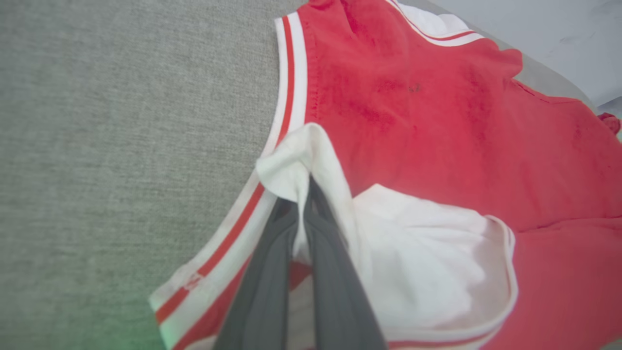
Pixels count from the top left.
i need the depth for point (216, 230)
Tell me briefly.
In camera coordinates, point (216, 230) has a depth of 92 millimetres.
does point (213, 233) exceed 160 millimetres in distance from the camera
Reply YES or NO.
NO
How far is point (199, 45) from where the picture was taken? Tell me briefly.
Point (199, 45) is at a depth of 125 millimetres.
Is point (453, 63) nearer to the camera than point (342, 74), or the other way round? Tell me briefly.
Between point (342, 74) and point (453, 63), the one that comes first in depth is point (342, 74).
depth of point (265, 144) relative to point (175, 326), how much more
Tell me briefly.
In this image, point (265, 144) is behind point (175, 326) by roughly 38 millimetres.
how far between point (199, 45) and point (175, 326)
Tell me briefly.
Point (175, 326) lies at a distance from point (199, 45) of about 127 millimetres.
